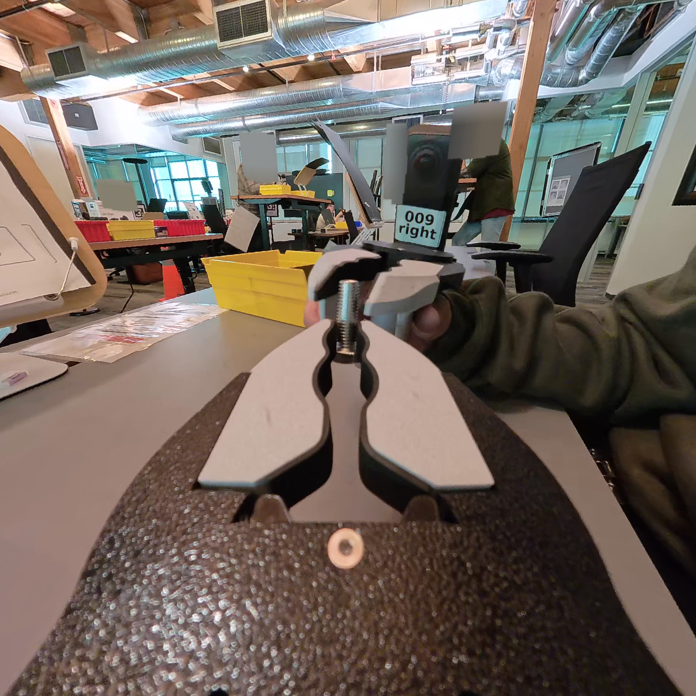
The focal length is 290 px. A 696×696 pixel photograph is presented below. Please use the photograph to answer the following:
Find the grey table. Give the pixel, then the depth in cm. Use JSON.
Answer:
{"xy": [113, 433], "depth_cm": 26.3}

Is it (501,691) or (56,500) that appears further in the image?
(56,500)

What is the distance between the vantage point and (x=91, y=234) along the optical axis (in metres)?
1.525

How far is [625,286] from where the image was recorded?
3325 millimetres

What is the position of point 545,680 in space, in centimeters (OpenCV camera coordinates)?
(2.5, 4.2, 3.7)

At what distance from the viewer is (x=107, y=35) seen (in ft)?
13.142

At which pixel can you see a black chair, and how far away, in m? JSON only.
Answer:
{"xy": [580, 226], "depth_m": 1.047}

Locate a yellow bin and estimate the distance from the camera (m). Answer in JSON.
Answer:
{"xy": [260, 290], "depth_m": 0.532}

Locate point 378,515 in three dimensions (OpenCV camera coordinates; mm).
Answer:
(20, 107, 188)

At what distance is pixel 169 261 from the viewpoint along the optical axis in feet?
10.772

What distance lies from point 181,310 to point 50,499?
47.9 cm

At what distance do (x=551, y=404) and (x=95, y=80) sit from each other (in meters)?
6.310

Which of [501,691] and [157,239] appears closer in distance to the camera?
[501,691]

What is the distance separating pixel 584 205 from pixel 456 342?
4.024 ft

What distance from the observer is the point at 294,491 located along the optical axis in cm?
6.9

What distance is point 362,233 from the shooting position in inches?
54.04

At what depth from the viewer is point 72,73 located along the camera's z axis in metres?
3.808

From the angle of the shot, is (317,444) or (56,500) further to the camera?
(56,500)

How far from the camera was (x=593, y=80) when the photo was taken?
3790 millimetres

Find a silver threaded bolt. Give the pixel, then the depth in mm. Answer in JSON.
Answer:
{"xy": [347, 316], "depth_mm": 129}
